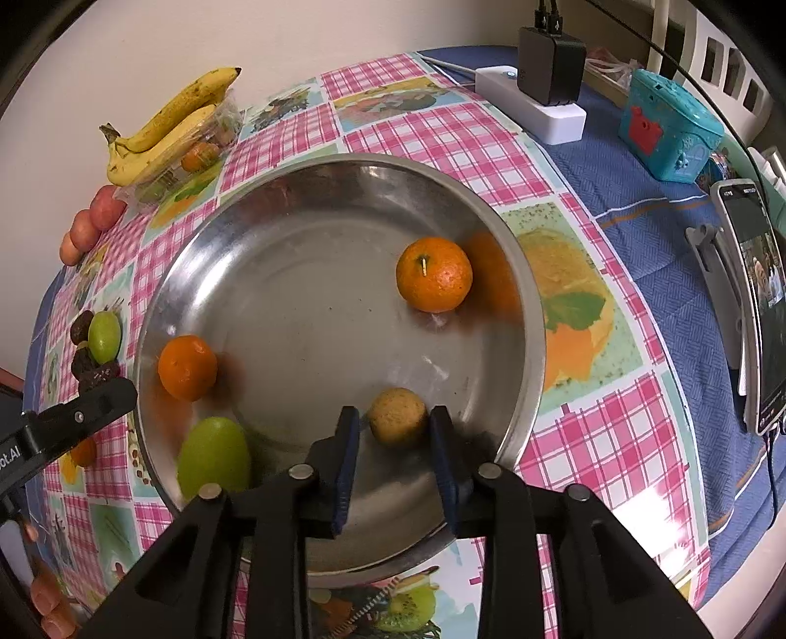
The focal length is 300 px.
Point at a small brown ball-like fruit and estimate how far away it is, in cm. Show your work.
Pixel: (397, 413)
Edges: (384, 444), (410, 391)
Size in the image = √((410 − 384)² + (444 − 391)²) = 59 px
Actual size ≈ 2.4 cm
Distance from the camera = focal length × actual size / size in the image = 300 × 2.4 / 59 = 12.2 cm
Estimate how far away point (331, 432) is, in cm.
14.2
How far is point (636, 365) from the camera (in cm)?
11.9
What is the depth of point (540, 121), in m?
0.174
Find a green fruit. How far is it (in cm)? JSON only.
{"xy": [214, 453], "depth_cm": 10.8}
